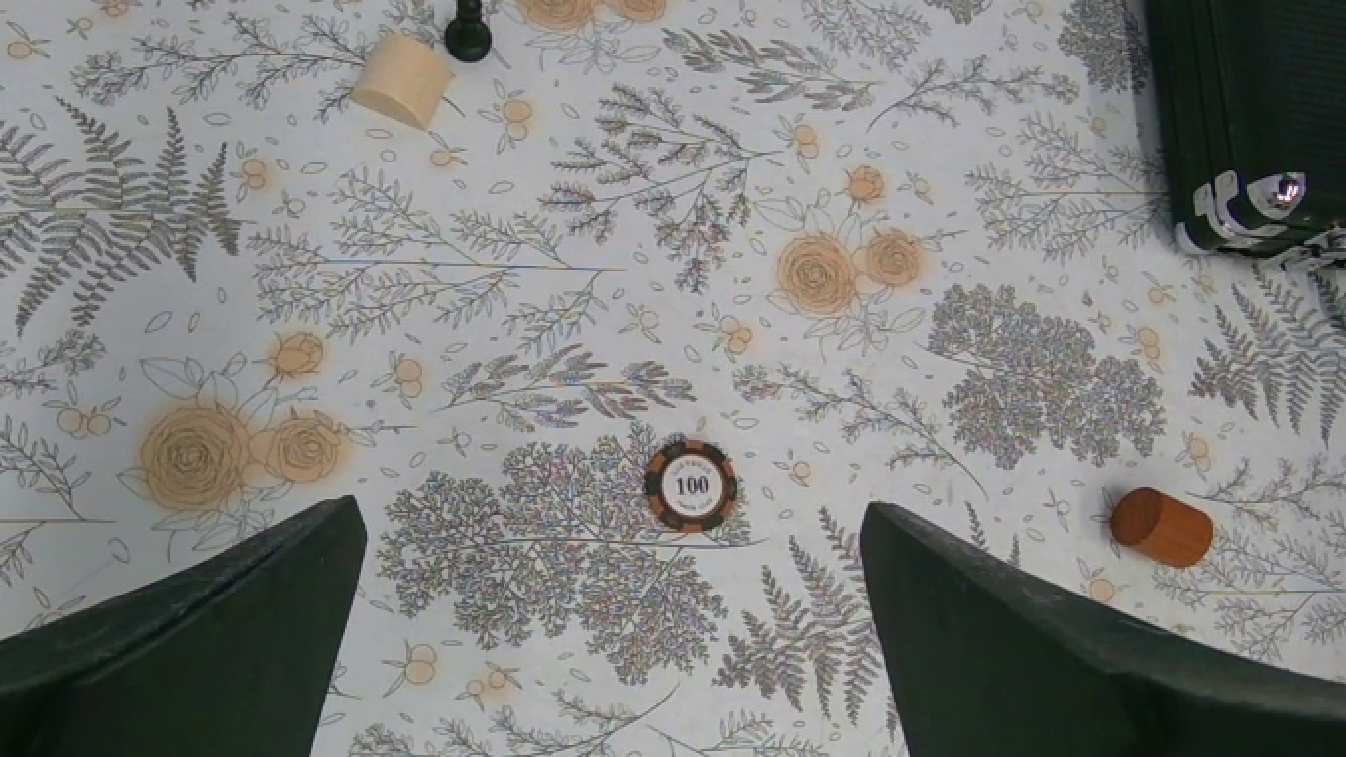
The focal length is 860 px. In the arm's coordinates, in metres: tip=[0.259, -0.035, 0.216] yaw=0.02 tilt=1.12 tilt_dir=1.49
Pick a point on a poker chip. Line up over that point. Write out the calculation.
Poker chip: pixel (688, 472)
Spot straight below the gripper: (517, 574)
Gap right in the image ~ 0.072 m
Gap up in the image ~ 0.044 m
Image right, in the arm's axes = (cos(yaw), sin(yaw)) = (cos(0.02), sin(0.02)) = (1.000, 0.020)
Image up, in the arm's axes = (-sin(yaw), cos(yaw)) = (-0.020, 1.000)
Move = gap right * image right + gap up * image up = 0.072 * (1.000, 0.020) + 0.044 * (-0.020, 1.000) = (0.071, 0.045) m
Target = tip + move = (0.259, -0.035) + (0.071, 0.045) = (0.330, 0.010) m
Length of the move = sqrt(0.071**2 + 0.045**2) = 0.084 m
Lined up before moving (within 0.02 m)? 0.084 >= 0.02, so no
